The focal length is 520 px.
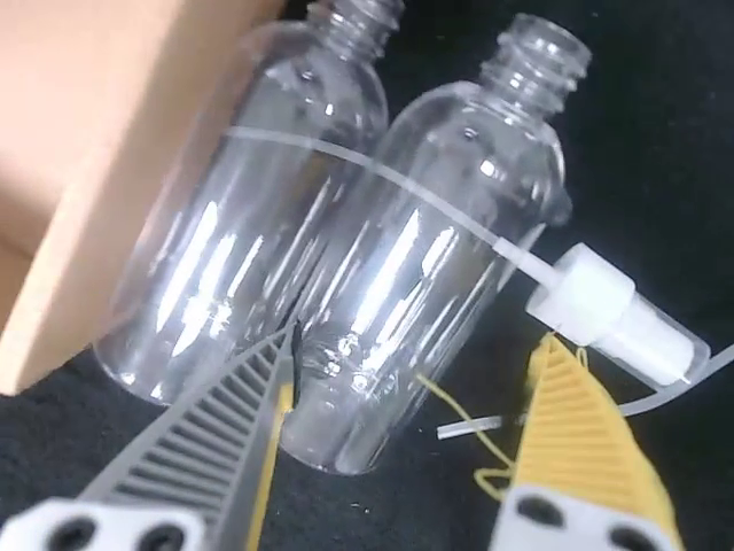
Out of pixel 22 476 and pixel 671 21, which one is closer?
pixel 671 21

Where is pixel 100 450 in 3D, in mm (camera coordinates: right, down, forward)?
(-89, 64, 184)

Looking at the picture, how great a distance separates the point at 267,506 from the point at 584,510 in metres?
0.132

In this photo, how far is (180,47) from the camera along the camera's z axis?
109 mm

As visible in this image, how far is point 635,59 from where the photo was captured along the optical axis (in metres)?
0.142

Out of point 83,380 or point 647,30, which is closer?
point 647,30

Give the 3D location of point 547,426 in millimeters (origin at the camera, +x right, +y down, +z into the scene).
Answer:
(36, 29, 97)

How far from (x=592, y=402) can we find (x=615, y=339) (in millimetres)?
40

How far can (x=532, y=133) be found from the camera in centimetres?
11.5

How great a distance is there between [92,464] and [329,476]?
0.085m

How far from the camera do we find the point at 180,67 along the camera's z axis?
113 mm

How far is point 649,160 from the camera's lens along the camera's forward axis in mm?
145

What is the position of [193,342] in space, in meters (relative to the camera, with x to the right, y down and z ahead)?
(-0.040, 0.019, 0.131)

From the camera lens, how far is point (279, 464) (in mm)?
177

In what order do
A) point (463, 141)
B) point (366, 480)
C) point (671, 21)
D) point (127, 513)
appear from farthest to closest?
point (366, 480), point (671, 21), point (463, 141), point (127, 513)

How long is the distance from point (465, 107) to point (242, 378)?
76mm

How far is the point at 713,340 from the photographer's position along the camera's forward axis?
0.496 ft

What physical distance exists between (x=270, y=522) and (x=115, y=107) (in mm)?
143

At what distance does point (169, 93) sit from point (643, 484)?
11.7 cm

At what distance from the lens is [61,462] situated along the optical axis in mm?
187

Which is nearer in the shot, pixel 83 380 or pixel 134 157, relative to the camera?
pixel 134 157

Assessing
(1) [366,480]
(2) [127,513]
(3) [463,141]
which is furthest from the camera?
(1) [366,480]

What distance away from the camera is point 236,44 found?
0.133m
